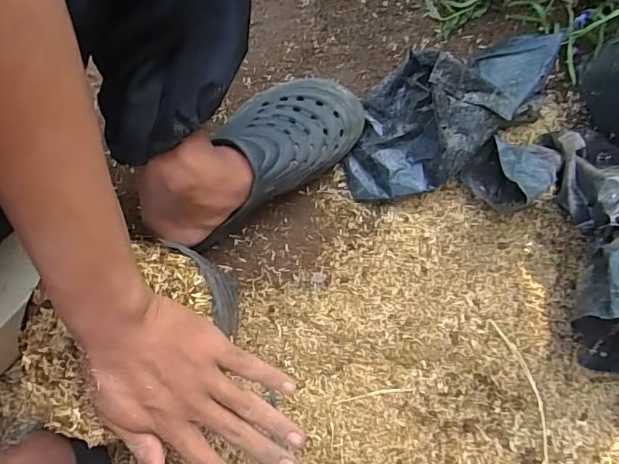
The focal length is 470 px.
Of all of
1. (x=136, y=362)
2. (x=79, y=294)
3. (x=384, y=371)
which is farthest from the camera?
(x=384, y=371)

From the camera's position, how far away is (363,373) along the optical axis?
0.513 meters

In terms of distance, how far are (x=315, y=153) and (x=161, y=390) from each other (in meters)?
0.284

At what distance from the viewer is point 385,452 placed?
0.487 metres

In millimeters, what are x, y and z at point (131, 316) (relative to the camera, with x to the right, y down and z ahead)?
(-125, 60, 333)

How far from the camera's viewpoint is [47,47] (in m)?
0.233

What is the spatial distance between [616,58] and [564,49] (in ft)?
0.243

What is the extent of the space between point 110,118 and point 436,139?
33.3 cm

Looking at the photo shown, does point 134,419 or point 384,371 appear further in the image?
point 384,371

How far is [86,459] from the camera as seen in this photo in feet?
1.678

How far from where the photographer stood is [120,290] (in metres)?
0.322

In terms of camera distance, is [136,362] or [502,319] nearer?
[136,362]

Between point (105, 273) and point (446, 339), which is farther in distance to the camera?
point (446, 339)

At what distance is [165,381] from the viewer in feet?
1.124

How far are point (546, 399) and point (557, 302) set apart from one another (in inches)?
4.33

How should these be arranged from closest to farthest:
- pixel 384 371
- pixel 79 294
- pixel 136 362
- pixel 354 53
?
pixel 79 294, pixel 136 362, pixel 384 371, pixel 354 53

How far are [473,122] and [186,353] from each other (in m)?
0.364

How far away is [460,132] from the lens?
1.637 ft

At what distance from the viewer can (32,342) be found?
375mm

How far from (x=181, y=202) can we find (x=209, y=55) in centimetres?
14.1

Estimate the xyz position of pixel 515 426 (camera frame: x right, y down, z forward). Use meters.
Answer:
(0.225, 0.213, 0.514)

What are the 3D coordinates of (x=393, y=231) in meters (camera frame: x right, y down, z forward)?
(0.099, -0.001, 0.553)

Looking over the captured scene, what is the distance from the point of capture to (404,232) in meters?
0.545
